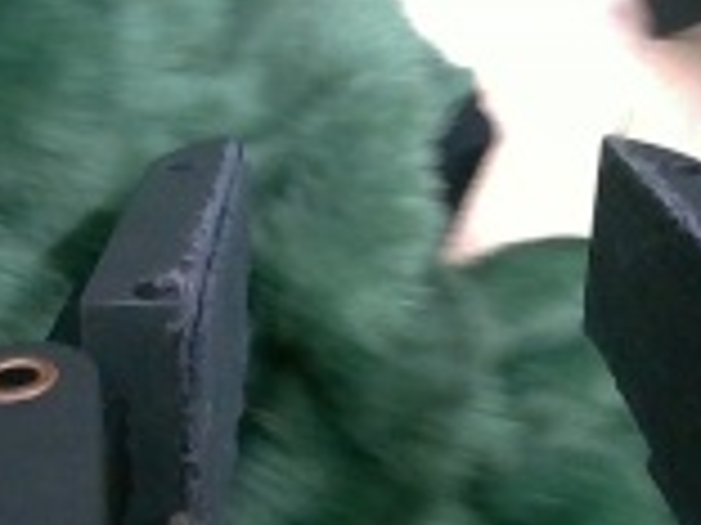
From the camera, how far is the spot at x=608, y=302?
10.6cm

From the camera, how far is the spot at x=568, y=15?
26.2cm

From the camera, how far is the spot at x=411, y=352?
13.9cm

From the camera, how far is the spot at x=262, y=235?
13.2cm

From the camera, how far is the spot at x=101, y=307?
7.3cm

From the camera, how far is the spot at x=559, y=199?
22.5cm

